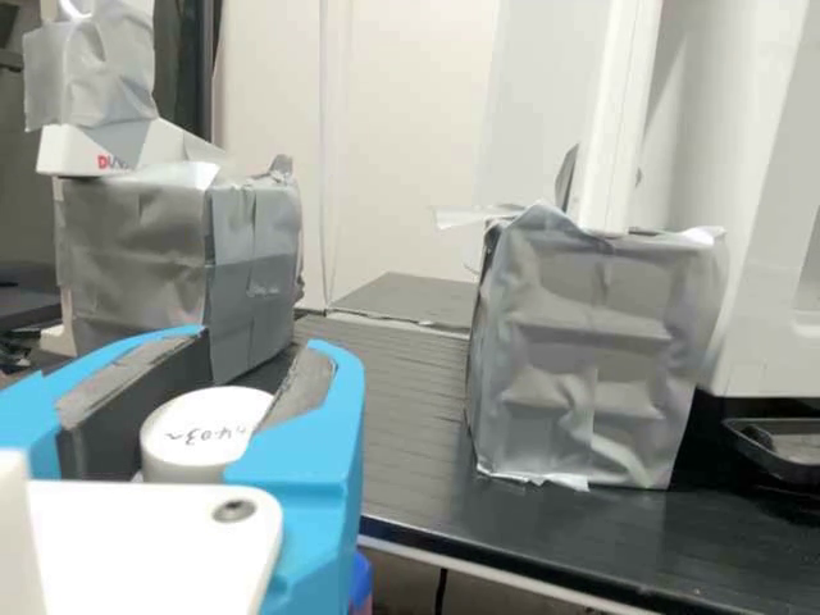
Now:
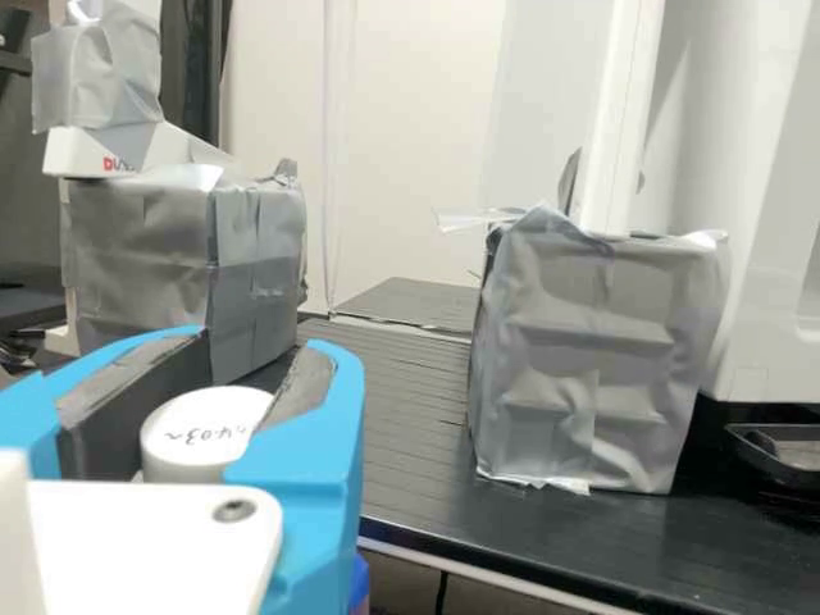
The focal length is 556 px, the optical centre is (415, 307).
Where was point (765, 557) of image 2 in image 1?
[763, 552]
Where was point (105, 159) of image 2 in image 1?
[100, 157]
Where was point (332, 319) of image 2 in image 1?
[329, 316]
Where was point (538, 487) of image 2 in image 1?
[538, 484]
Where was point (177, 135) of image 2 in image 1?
[172, 132]
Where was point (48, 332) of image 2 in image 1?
[43, 332]
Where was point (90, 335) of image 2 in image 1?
[86, 334]
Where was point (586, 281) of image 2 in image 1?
[584, 278]
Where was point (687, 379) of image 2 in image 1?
[685, 375]
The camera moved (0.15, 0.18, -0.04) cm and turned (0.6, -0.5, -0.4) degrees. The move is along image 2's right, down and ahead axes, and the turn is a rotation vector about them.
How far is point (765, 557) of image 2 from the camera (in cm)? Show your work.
Same point in image 1: (763, 552)
Lens distortion: small
Corrected for the turn = (763, 552) rotated by (-0.6, 0.5, 0.4) degrees = (770, 563)
Shift in y = 563 − 557 = 6 px, too small to triangulate
Estimated depth ≈ 21.9 cm
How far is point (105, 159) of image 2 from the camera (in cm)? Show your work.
Same point in image 1: (100, 157)
Lens distortion: small
Corrected for the turn = (100, 157) rotated by (-0.6, 0.5, 0.4) degrees = (108, 162)
Shift in x = 108 − 105 = 3 px, too small to triangulate
Estimated depth ≈ 29.5 cm
